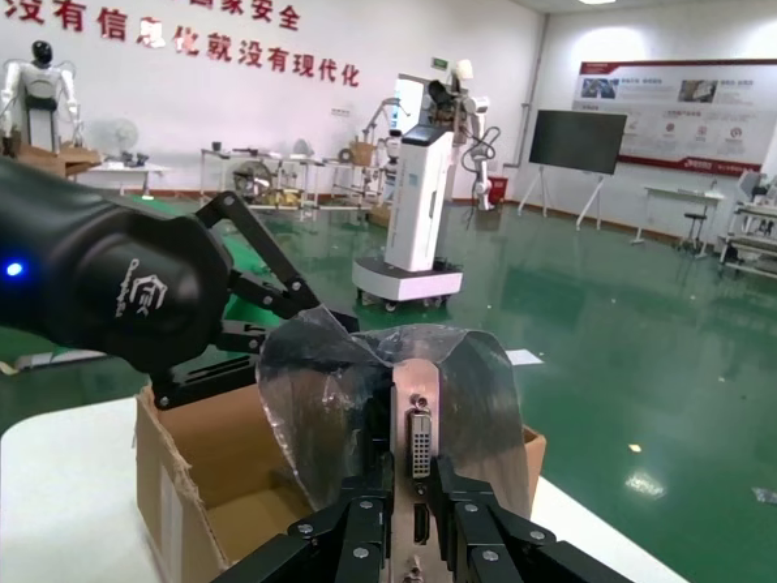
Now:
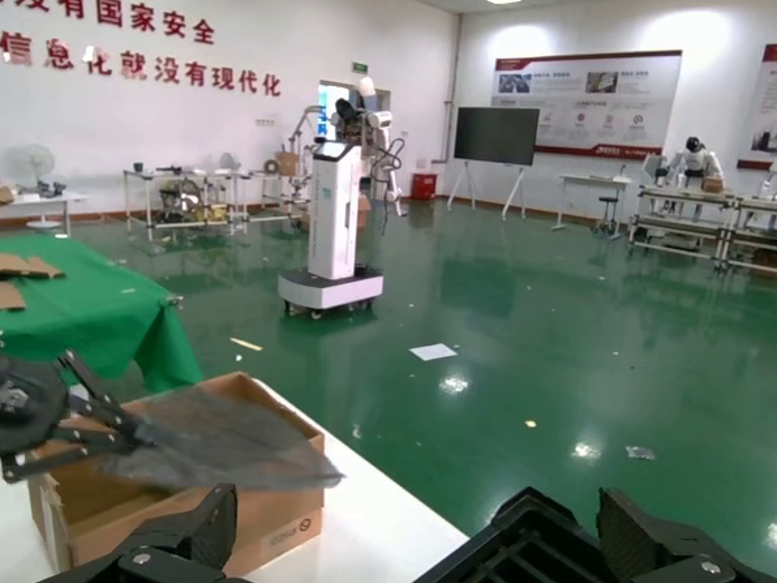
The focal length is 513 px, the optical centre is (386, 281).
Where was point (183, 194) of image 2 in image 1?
[255, 178]
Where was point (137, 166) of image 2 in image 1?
[215, 145]
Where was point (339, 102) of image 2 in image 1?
[433, 85]
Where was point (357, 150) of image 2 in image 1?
[449, 136]
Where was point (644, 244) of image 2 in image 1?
[736, 266]
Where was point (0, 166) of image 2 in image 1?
[88, 136]
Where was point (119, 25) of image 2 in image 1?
[209, 6]
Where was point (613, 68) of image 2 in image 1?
[712, 76]
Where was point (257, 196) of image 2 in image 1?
[327, 185]
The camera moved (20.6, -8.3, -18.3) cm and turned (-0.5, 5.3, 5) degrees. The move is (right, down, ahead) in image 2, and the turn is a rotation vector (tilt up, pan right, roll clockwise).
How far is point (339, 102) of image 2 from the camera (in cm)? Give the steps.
In image 1: (433, 85)
Lens distortion: small
Corrected for the turn = (433, 85) rotated by (0.5, -5.3, -5) degrees = (368, 79)
Shift in x = 368 - 339 = 29 px
Pixels from centre = 368 - 386 = -18 px
Depth = (focal length × move right - pixels from centre × move ahead) / shift = (513 × 20.6 - (-18) × (-18.3)) / 29 = (10567.8 - 329.4) / 29 = 10238.4 / 29 = 353.0 cm
